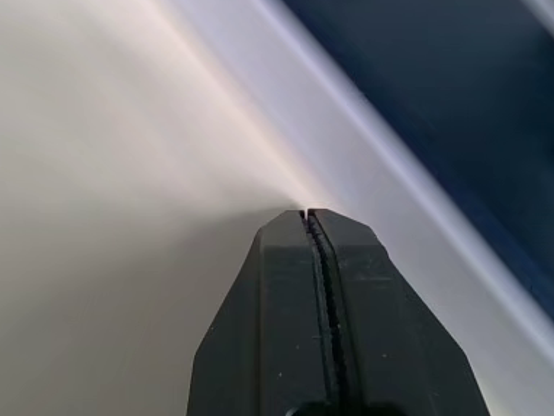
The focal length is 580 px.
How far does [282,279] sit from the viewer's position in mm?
71

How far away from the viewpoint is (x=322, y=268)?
0.074 meters

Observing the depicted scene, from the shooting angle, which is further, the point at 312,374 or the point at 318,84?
the point at 318,84

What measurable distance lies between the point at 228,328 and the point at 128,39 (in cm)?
6.7

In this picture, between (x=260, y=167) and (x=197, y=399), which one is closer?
(x=197, y=399)

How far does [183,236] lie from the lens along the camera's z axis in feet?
0.317

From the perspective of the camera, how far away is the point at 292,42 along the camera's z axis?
10.1 cm

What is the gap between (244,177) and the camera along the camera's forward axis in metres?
0.106

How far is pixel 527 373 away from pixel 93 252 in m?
0.074

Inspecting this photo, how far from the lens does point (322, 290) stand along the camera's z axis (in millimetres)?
70

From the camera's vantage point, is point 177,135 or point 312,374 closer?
point 312,374

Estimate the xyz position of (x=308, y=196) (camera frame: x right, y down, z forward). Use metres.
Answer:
(0.006, -0.002, 0.107)

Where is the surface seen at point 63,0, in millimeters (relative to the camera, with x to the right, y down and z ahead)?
(-41, -40, 106)

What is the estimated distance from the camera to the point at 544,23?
135mm

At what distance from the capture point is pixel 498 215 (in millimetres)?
103

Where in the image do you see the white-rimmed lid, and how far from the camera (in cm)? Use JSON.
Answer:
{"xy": [270, 103], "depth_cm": 10.7}

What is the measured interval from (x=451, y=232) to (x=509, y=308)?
1.5 cm
